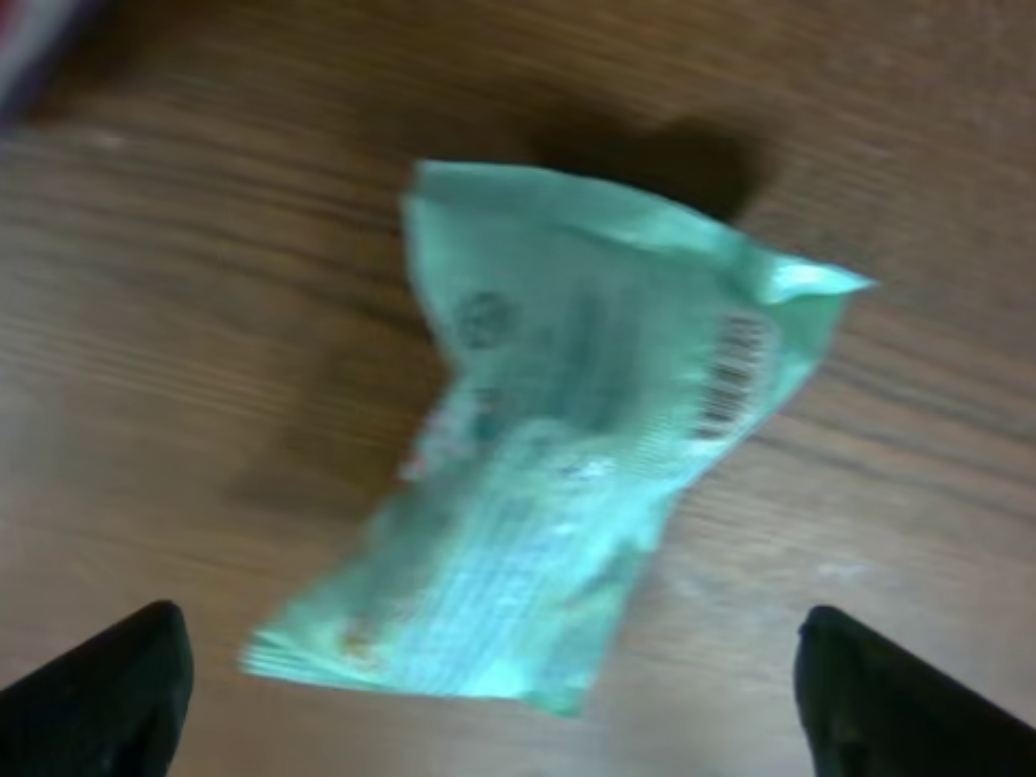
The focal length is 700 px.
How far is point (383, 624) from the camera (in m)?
0.128
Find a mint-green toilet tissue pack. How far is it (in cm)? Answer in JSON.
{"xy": [635, 331], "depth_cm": 11.4}
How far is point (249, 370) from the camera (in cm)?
15.2
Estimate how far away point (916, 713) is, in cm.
6.9
